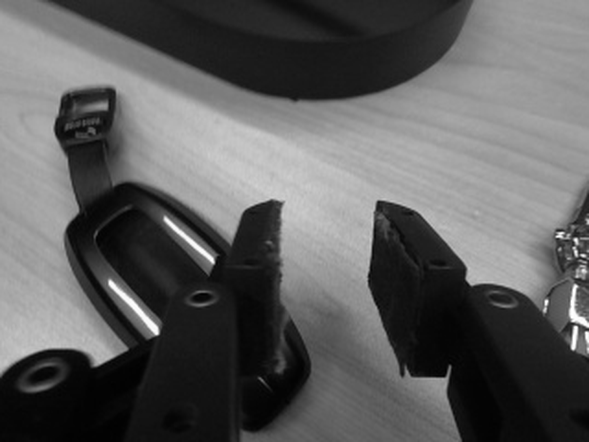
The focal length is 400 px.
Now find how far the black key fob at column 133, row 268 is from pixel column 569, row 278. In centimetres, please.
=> 13.2 cm
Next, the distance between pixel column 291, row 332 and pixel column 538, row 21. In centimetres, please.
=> 18.7 cm
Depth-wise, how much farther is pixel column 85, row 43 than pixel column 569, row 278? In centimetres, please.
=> 6.1 cm
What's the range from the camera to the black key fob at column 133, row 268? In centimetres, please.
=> 11.9 cm
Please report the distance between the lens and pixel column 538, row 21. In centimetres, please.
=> 18.8 cm
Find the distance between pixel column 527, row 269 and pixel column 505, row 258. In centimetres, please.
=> 0.8 cm
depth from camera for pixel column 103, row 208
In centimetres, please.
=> 12.8 cm
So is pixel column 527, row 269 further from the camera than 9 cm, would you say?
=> Yes
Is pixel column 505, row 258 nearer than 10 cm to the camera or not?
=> No
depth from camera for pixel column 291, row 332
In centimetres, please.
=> 11.7 cm
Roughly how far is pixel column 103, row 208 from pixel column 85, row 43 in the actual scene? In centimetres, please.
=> 10.1 cm
